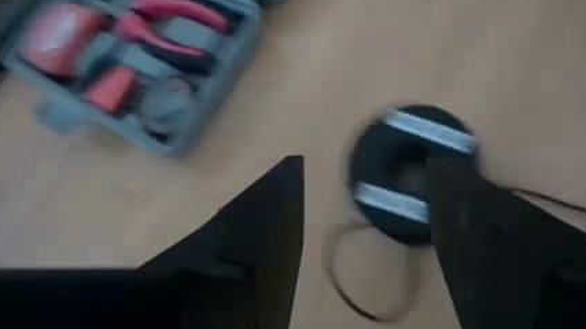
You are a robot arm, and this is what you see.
Along the tool axis, the spool located at column 393, row 195 sits beyond the tool tip by 91 mm.
To be in line with the spool located at column 393, row 195, the fingertips should slide 23 mm right.
